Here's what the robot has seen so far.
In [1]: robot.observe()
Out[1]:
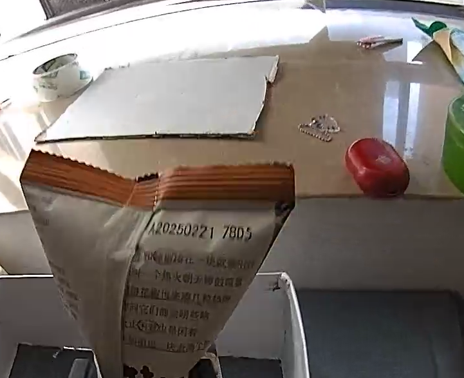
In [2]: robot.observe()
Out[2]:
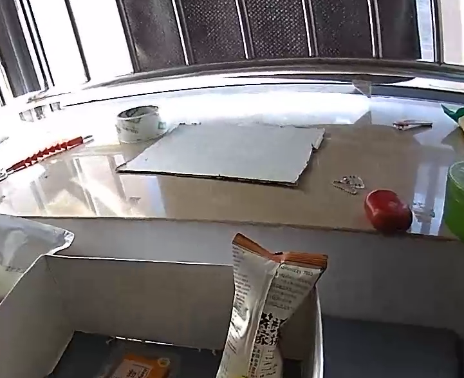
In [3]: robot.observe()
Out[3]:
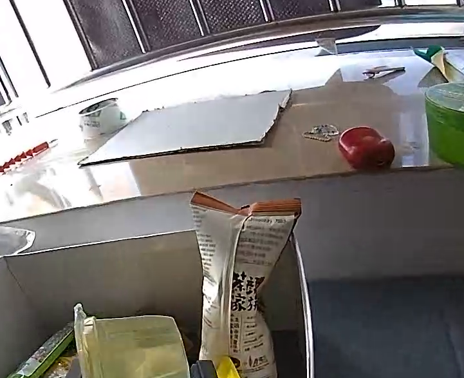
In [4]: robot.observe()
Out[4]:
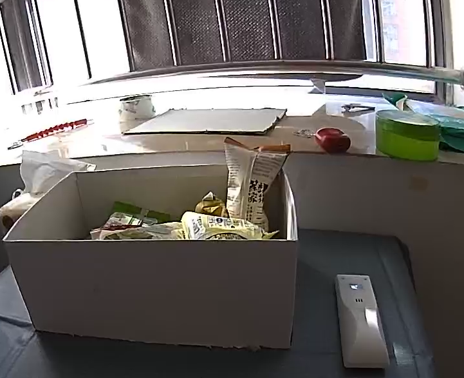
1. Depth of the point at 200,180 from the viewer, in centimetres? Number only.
52
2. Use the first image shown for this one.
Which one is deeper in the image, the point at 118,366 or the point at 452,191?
point at 452,191
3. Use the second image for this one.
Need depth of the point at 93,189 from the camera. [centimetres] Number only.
54
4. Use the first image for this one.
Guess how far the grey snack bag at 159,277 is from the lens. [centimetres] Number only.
8
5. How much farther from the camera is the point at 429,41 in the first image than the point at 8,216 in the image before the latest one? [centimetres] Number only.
10
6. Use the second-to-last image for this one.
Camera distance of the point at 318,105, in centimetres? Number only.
52
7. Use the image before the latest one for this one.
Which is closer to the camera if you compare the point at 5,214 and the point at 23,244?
point at 23,244
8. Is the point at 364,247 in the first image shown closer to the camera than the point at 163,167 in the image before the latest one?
yes
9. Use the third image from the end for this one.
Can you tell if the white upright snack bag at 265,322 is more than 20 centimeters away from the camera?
yes
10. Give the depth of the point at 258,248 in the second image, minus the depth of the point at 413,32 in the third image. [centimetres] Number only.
-38
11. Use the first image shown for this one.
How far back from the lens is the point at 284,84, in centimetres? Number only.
47
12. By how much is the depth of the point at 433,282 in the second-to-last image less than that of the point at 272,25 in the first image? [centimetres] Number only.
28
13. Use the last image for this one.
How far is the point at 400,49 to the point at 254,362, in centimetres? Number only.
87
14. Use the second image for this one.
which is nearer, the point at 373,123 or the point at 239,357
point at 239,357
